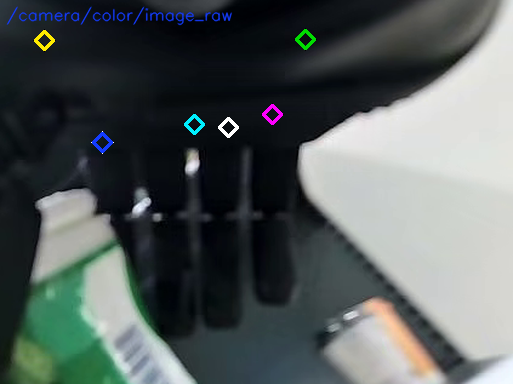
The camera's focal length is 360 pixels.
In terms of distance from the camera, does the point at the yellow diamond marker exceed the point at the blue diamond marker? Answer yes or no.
no

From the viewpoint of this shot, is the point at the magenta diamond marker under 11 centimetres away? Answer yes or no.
yes

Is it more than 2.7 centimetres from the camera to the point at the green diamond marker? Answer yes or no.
yes

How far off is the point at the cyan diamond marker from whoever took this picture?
6.7 centimetres

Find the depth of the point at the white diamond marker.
7.0 centimetres

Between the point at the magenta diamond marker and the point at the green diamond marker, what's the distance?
1.6 centimetres

